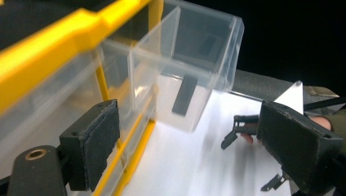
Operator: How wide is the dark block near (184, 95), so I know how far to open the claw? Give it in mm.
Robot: It measures about 12 mm.
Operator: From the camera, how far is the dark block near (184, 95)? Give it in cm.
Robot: I'd say 15.7 cm.
